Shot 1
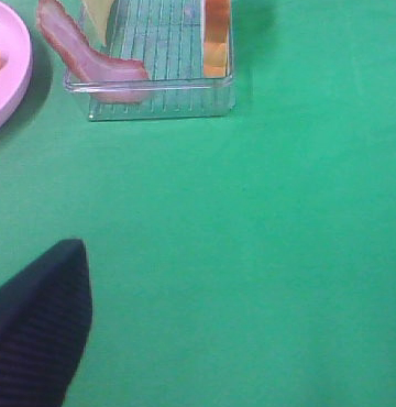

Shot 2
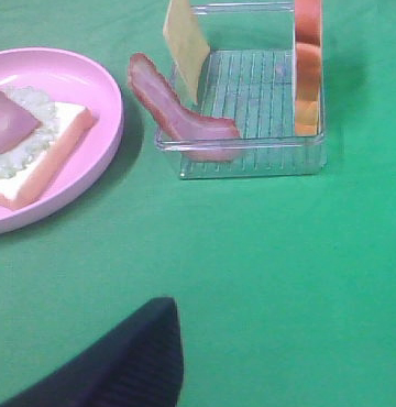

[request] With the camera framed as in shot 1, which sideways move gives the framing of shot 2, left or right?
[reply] Left.
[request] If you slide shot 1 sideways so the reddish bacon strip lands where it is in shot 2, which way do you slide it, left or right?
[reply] Right.
